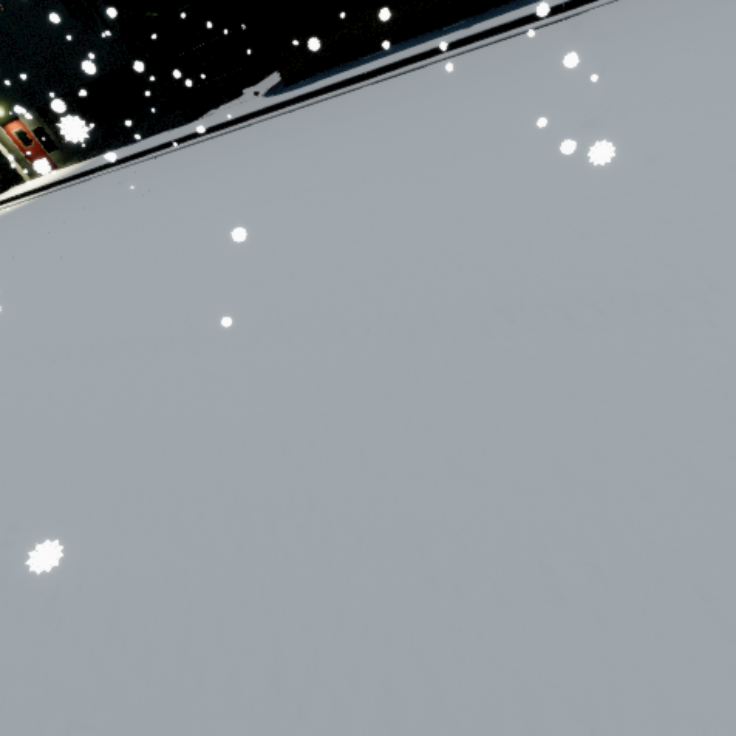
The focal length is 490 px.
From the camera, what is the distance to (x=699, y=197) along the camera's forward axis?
406cm

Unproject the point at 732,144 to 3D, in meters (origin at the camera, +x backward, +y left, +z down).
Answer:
(-4.46, -3.42, -2.10)

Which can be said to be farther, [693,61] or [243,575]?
[693,61]

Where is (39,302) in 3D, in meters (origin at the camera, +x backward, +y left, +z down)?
(-8.98, 5.84, -1.19)

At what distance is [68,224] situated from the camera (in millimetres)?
13404

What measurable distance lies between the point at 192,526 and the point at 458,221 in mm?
3943

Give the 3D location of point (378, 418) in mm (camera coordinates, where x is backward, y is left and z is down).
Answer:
(-3599, -79, 357)

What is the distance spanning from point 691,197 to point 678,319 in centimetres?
161

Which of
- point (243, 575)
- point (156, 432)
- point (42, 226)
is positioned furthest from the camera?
point (42, 226)

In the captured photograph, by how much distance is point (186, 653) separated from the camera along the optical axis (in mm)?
2815

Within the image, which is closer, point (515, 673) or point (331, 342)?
point (515, 673)

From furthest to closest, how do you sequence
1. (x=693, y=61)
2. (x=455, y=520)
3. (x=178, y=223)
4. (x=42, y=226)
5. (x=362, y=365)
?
(x=42, y=226), (x=178, y=223), (x=693, y=61), (x=362, y=365), (x=455, y=520)

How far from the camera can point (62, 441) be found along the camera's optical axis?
503 centimetres

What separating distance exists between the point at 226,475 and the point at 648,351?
305cm

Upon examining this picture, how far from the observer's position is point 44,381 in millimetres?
6317

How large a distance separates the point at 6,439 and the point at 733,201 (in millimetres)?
7373

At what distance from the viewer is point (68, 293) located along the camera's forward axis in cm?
874

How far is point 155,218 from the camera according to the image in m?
10.4

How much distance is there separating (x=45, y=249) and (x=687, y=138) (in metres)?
13.2

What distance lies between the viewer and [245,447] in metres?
3.90

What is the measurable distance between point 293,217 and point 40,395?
4.03 m

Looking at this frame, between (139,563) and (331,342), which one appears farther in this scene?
(331,342)

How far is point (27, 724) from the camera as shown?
288 centimetres
